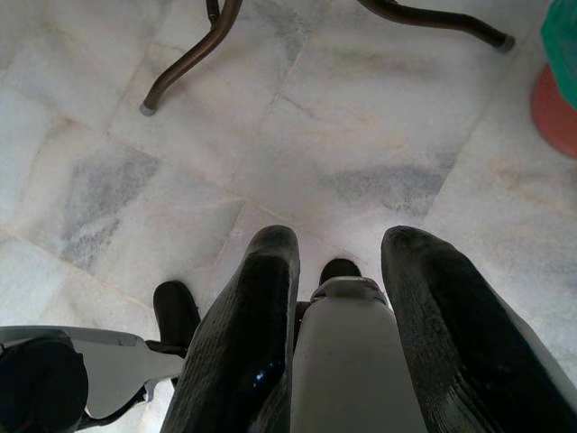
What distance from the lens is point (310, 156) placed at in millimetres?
636

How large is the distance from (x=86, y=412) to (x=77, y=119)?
0.581 meters

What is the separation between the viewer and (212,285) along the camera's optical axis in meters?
0.634

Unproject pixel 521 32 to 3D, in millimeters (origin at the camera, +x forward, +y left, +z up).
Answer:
(597, -381, 298)

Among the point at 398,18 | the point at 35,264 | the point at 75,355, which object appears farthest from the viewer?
the point at 35,264

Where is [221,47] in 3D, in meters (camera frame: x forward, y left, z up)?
(0.678, 0.131, 0.312)

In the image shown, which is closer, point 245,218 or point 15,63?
point 245,218

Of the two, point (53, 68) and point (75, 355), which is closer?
point (75, 355)

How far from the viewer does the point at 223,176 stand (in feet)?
2.145

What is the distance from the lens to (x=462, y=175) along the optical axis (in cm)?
59.8

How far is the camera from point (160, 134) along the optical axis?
26.77 inches

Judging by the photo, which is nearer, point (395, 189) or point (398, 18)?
point (398, 18)

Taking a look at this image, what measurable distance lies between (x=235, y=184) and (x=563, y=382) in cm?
61.6

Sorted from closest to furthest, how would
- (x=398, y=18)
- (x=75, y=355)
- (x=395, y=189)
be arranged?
(x=75, y=355)
(x=398, y=18)
(x=395, y=189)

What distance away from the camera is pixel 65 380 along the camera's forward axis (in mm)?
313

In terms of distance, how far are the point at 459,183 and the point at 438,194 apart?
0.124ft

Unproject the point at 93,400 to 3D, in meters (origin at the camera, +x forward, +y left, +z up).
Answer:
(0.355, 0.195, -0.184)

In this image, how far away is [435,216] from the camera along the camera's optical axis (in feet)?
1.965

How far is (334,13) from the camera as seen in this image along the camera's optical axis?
649 mm

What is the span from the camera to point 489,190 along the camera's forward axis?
0.591m

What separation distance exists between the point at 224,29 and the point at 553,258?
1.984 feet

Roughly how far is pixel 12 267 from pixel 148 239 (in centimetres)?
29.7

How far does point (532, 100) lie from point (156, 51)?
676 mm
